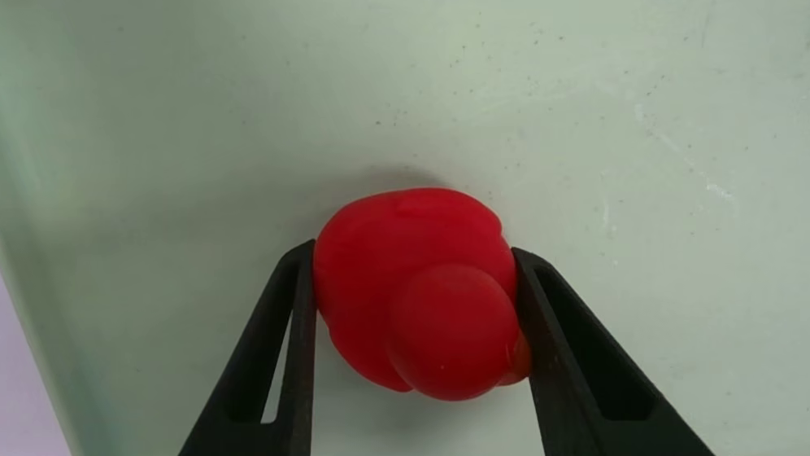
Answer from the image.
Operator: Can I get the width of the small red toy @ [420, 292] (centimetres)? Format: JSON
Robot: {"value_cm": 4.5}
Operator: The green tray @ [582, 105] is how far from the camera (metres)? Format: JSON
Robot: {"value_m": 0.121}
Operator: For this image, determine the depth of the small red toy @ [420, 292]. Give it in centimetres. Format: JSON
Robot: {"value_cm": 10.7}
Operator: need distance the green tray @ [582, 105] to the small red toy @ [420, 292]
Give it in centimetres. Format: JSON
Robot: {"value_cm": 6.0}
